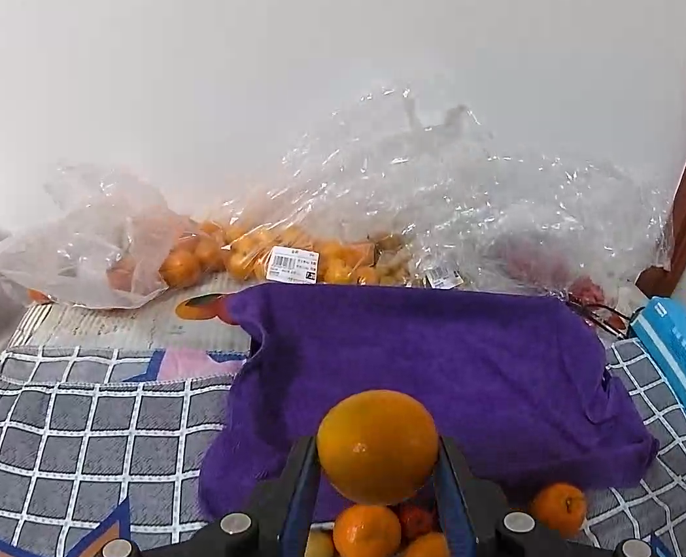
In the real scene, the spot at x=284, y=212 and the spot at x=299, y=503 are separated by 359 millimeters, point to point.
As for the spot at x=567, y=196 and the spot at x=284, y=212, the farther away is the spot at x=284, y=212.
In terms of distance to the camera, between the spot at x=194, y=210 and the spot at x=67, y=226 the larger belongs to the spot at x=194, y=210.
Looking through the camera, the spot at x=394, y=512 is about 208 millimeters away.
Looking at the spot at x=320, y=143 and the spot at x=299, y=503, the one further back is the spot at x=320, y=143.
The distance from the spot at x=320, y=143 to the spot at x=394, y=512 is 333 millimeters.
The spot at x=67, y=226 lies at a distance from the spot at x=194, y=210 of about 216 millimeters.
